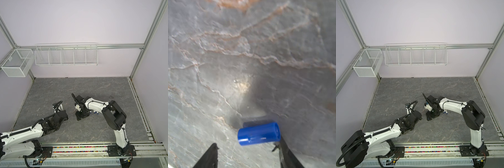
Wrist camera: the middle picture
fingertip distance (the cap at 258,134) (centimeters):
2
